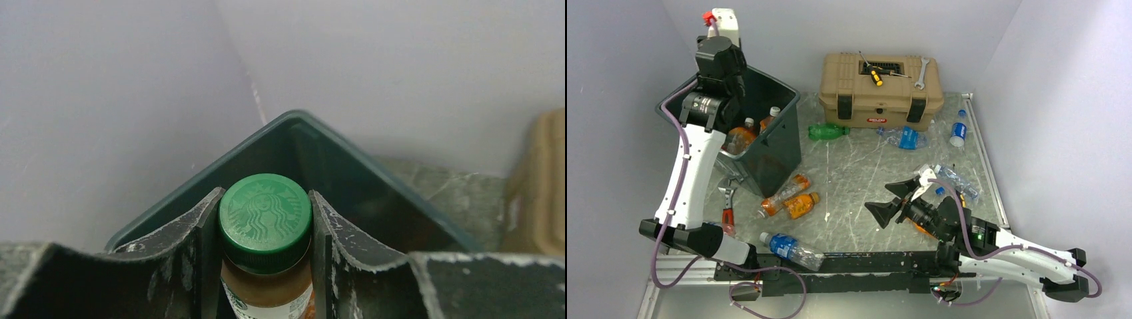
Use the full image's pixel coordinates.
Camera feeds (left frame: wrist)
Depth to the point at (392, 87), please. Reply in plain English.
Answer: I'd say 0.512 m.
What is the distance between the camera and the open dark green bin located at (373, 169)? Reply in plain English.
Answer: That's 0.272 m.
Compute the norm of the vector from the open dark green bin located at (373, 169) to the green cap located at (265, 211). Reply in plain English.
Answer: Close to 0.184 m.
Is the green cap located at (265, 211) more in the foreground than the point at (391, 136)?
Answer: yes
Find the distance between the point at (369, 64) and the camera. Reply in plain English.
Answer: About 0.491 m.
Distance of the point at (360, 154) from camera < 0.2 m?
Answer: no
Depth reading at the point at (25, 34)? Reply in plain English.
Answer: It's 0.266 m away.
